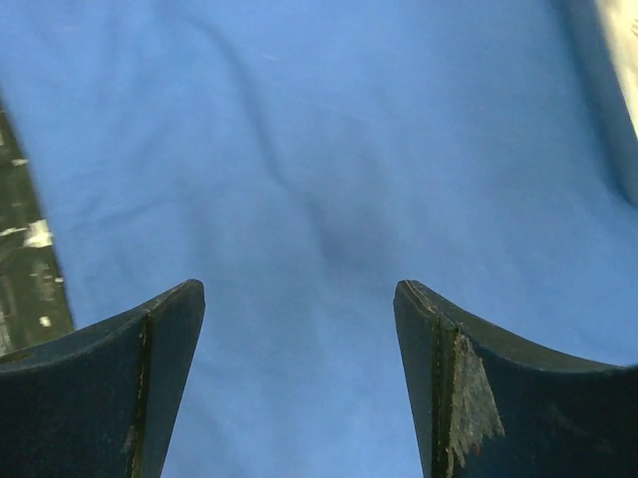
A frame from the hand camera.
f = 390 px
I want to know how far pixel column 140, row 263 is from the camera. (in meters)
Roughly 0.287m.
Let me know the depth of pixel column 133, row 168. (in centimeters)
Roughly 28.5cm.
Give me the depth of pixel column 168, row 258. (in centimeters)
Roughly 28.3cm.
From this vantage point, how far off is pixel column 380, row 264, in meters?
Roughly 0.262m.
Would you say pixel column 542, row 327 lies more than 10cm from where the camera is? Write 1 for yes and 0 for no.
1
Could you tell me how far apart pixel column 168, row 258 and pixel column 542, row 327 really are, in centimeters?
Roughly 25.8cm.
